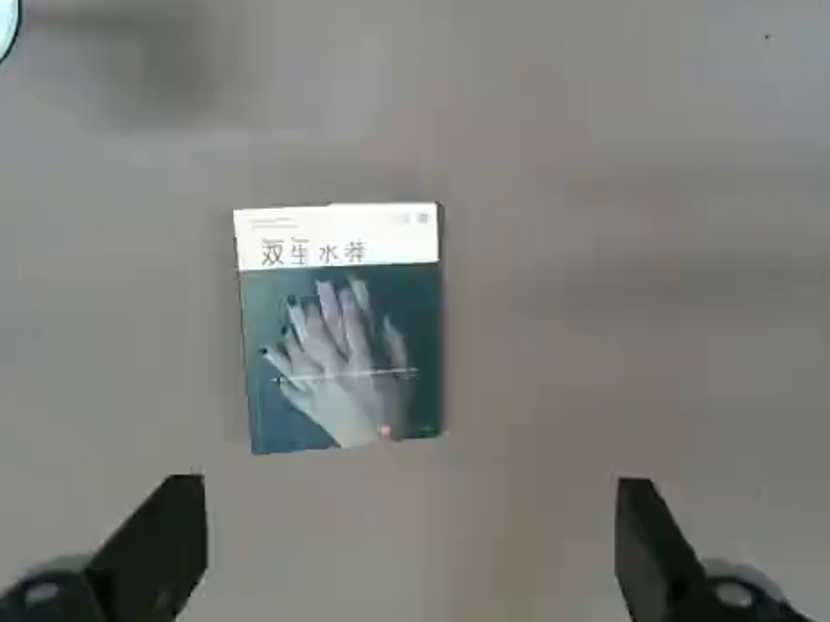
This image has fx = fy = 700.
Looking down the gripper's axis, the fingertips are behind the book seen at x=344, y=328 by 43cm.
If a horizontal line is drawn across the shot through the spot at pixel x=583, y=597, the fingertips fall above it.
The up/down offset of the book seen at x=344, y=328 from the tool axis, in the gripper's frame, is 6cm down.
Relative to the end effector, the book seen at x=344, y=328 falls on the left.
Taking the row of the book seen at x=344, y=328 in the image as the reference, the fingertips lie below it.
